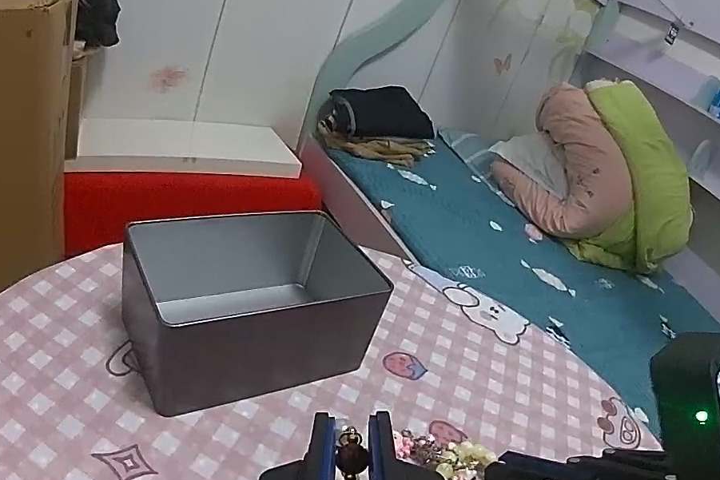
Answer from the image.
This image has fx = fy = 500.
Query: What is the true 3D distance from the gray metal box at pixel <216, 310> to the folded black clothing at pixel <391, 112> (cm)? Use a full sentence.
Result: The real-world distance between the gray metal box at pixel <216, 310> and the folded black clothing at pixel <391, 112> is approximately 132.3 cm.
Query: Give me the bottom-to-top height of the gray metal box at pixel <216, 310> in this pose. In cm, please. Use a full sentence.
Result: The gray metal box at pixel <216, 310> rises 6.8 cm from the work surface.
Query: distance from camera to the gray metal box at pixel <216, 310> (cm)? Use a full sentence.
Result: The gray metal box at pixel <216, 310> is at a depth of 33.6 cm.
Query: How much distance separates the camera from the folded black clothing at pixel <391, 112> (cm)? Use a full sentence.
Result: The camera's distance to the folded black clothing at pixel <391, 112> comes out to 148.8 cm.
